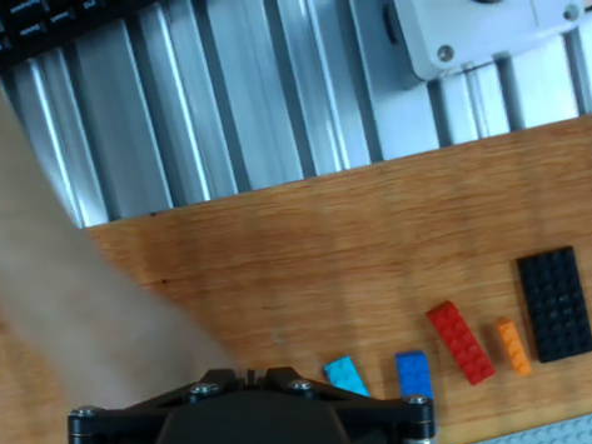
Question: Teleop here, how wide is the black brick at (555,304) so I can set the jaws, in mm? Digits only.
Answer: 33

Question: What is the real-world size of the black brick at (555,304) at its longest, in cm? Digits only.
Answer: 6.3

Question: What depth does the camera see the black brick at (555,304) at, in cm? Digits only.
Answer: 32.8

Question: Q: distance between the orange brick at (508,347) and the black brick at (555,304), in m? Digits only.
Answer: 0.037

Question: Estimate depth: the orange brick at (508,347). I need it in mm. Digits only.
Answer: 326

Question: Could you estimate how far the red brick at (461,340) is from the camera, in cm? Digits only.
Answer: 32.7

